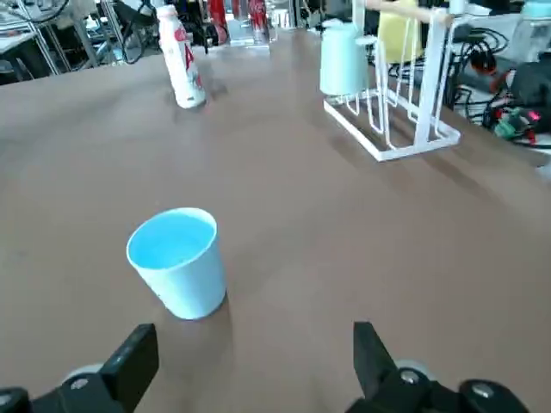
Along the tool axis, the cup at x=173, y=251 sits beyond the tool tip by 0.172 meters.
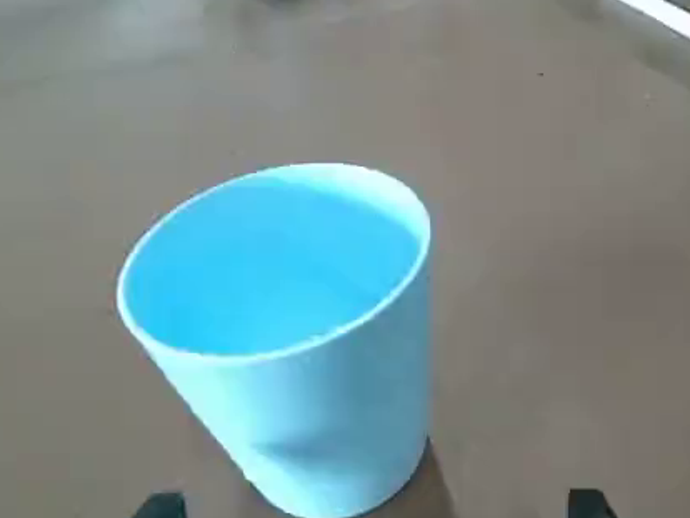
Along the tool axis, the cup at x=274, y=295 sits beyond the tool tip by 0.047 meters.
